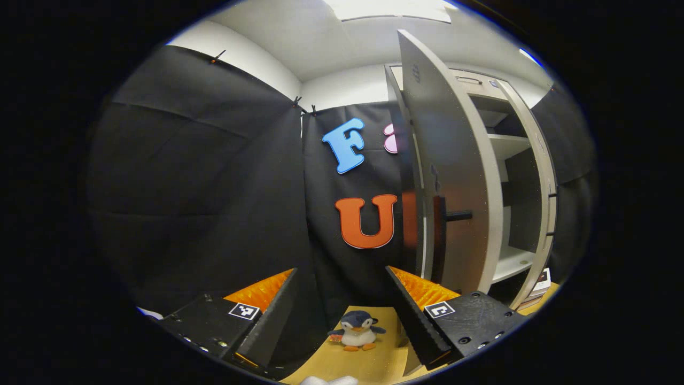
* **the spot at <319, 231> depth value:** 35.7 in
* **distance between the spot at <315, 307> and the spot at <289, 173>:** 34.0 in
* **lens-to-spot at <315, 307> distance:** 30.4 in
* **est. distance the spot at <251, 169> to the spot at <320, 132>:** 22.0 in
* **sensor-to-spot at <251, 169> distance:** 24.0 in
